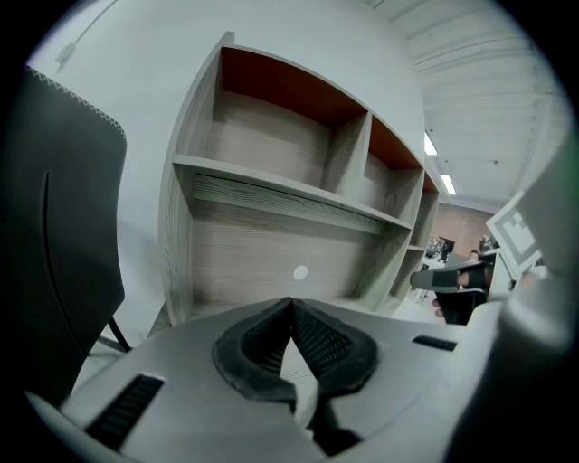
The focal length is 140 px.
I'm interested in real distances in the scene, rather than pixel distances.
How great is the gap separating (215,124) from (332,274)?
1.805 ft

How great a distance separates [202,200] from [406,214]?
604mm

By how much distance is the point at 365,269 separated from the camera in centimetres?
51.3

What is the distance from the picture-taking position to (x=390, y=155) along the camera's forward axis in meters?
0.344

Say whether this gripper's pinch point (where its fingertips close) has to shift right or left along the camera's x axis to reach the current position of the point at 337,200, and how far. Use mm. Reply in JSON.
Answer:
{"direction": "right", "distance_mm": 80}

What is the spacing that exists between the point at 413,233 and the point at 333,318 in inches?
29.20

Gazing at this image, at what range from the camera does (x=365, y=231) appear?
1.464ft

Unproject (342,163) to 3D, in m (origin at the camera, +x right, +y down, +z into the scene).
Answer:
(0.123, -0.157, 0.283)

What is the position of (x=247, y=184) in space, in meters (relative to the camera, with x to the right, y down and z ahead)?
(-0.089, -0.103, 0.280)

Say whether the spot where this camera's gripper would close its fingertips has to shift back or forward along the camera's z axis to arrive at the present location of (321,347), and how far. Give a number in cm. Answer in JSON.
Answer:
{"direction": "back", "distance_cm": 4.4}

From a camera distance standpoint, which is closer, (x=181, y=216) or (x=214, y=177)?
(x=181, y=216)

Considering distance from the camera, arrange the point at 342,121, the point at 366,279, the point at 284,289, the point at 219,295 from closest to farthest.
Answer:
the point at 342,121 < the point at 219,295 < the point at 284,289 < the point at 366,279

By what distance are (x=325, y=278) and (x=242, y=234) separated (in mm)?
313

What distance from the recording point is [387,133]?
253 mm

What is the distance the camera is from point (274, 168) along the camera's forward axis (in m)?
0.307

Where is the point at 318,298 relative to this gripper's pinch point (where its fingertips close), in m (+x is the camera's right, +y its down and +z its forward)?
(0.104, 0.196, 0.357)

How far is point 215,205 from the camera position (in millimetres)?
284

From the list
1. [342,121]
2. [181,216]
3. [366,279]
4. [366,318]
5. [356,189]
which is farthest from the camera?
[366,279]

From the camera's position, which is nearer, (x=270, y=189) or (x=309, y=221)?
(x=270, y=189)

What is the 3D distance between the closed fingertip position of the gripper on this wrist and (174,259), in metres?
0.219

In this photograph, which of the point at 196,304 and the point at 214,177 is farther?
the point at 196,304

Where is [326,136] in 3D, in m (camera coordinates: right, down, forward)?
(0.104, -0.264, 0.325)

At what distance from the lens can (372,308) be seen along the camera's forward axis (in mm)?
440

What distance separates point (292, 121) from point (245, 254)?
0.359 meters

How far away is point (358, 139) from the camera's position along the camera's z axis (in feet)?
0.779

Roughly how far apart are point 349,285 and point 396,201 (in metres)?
0.374

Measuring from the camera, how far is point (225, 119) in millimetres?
240
